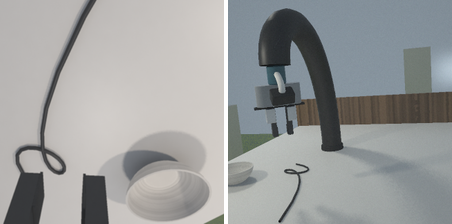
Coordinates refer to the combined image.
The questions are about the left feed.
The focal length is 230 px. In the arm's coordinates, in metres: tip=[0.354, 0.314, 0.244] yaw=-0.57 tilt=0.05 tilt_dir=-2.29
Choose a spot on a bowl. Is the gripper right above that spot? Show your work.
Bowl: pixel (167, 192)
Going straight down, the gripper lands at: (76, 80)
Gap right in the image ~ 0.156 m
Gap up in the image ~ -0.190 m
Image right, in the arm's axes = (cos(yaw), sin(yaw)) = (cos(-0.57), sin(-0.57)) = (0.842, -0.540)
Image up, in the arm's axes = (-sin(yaw), cos(yaw)) = (0.540, 0.842)
Move = gap right * image right + gap up * image up = 0.156 * (0.842, -0.540) + (-0.190) * (0.540, 0.842) = (0.029, -0.244) m
Target = tip + move = (0.354, 0.314) + (0.029, -0.244) = (0.383, 0.070) m
Length of the move = sqrt(0.029**2 + (-0.244)**2) = 0.246 m
Lined up (within 0.02 m)? 0.246 >= 0.02, so no
